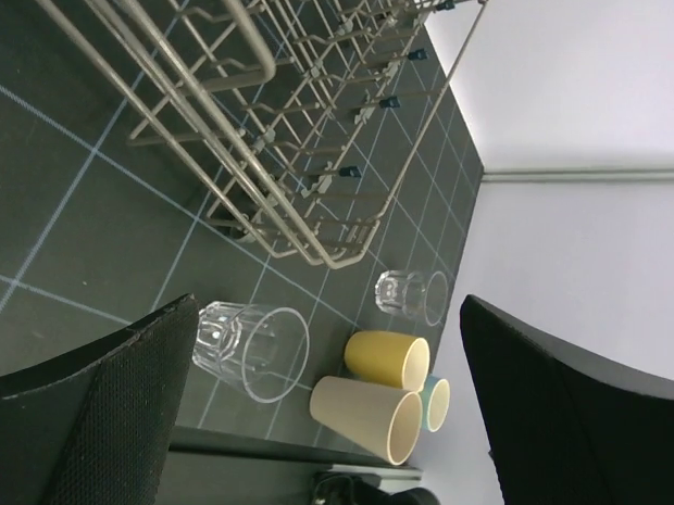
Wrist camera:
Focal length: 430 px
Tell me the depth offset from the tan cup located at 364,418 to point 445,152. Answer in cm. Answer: Roughly 35.5 cm.
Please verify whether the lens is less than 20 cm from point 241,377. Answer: No.
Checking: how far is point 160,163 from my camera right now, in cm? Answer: Roughly 36.4 cm.
